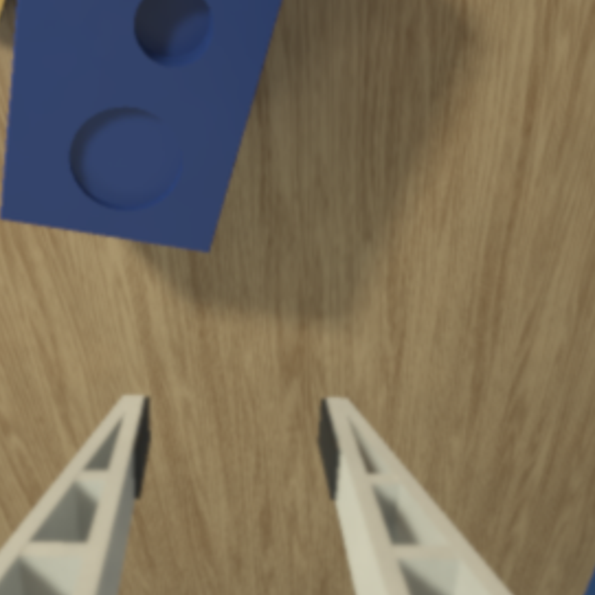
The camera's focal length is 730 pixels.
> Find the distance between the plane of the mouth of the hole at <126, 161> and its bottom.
0.004 m.
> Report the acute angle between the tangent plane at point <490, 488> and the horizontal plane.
0°.
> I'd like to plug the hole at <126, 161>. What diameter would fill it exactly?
0.037 m.
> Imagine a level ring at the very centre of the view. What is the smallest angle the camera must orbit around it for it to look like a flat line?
52°.
